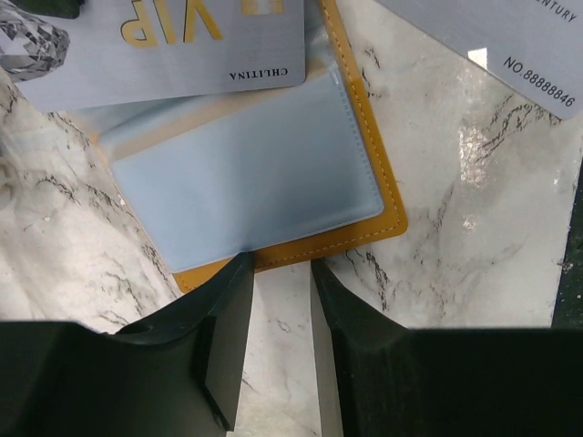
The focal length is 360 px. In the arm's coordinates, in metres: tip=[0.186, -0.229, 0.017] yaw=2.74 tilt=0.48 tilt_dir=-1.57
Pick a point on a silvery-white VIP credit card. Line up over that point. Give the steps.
Silvery-white VIP credit card: at (526, 41)
Where the gripper would land: (280, 262)
Gap right in the image ≈ 0.076 m
Gap up in the image ≈ 0.084 m
Image right, in the arm's axes = (cos(yaw), sin(yaw)) = (cos(2.74), sin(2.74)) = (-0.920, 0.391)
Image up, in the arm's axes = (-sin(yaw), cos(yaw)) = (-0.391, -0.920)
Move = gap right · image right + gap up · image up = 0.076 · (-0.920, 0.391) + 0.084 · (-0.391, -0.920) = (-0.103, -0.048) m
New position = tip + move = (0.186, -0.229) + (-0.103, -0.048) = (0.083, -0.277) m
Length of the move = √((-0.103)² + (-0.048)²) = 0.114 m
Already lined up (within 0.02 m)? 0.114 ≥ 0.02, so no
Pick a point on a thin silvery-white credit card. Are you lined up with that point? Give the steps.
Thin silvery-white credit card: at (128, 50)
Where the gripper would land: (280, 262)
Gap right in the image ≈ -0.036 m
Gap up in the image ≈ 0.082 m
Image right, in the arm's axes = (cos(yaw), sin(yaw)) = (cos(2.74), sin(2.74)) = (-0.920, 0.391)
Image up, in the arm's axes = (-sin(yaw), cos(yaw)) = (-0.391, -0.920)
Move = gap right · image right + gap up · image up = -0.036 · (-0.920, 0.391) + 0.082 · (-0.391, -0.920) = (0.001, -0.090) m
New position = tip + move = (0.186, -0.229) + (0.001, -0.090) = (0.187, -0.319) m
Length of the move = √(0.001² + (-0.090)²) = 0.090 m
Lined up (within 0.02 m)? 0.090 ≥ 0.02, so no
